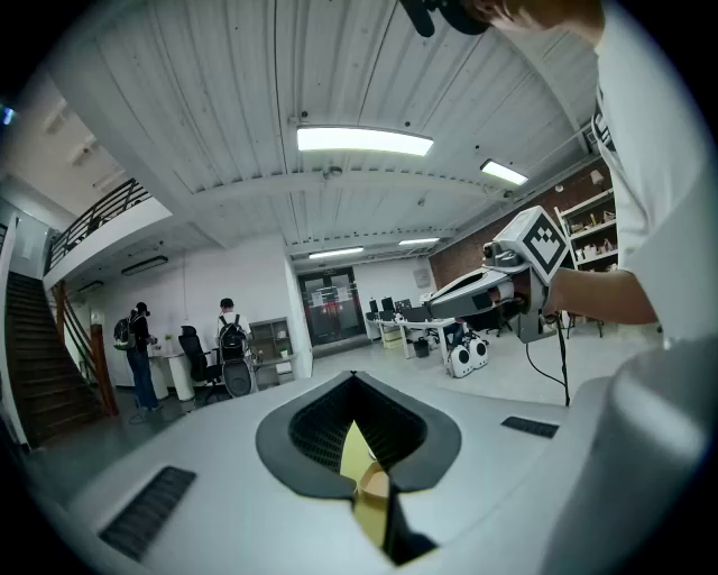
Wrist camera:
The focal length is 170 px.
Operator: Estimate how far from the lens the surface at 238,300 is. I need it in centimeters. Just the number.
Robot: 243.9
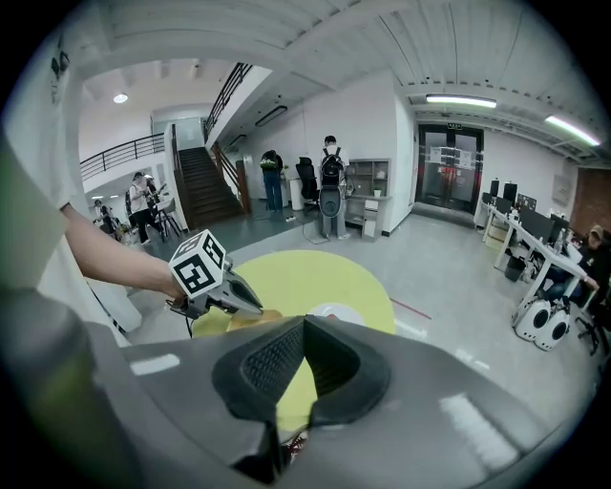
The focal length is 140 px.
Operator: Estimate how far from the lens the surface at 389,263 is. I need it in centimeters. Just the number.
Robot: 168.2
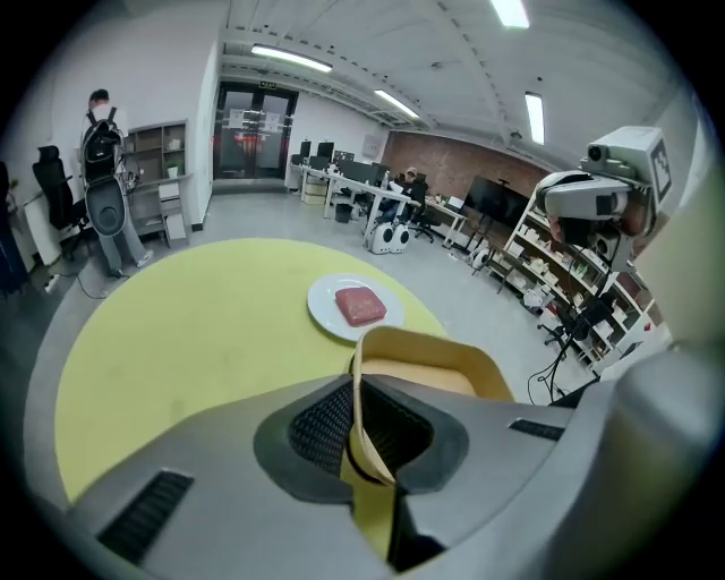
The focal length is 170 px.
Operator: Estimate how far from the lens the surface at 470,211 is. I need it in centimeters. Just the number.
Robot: 348.4
